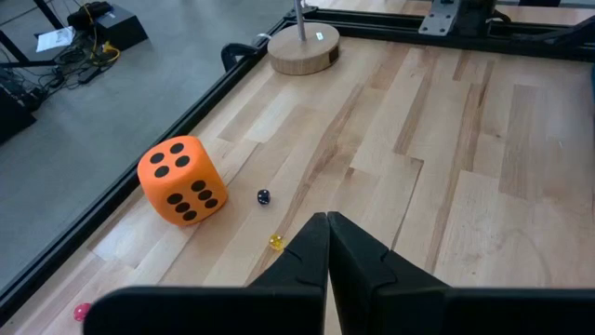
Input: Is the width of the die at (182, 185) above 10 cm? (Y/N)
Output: N
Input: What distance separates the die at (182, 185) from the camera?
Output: 33.3 cm
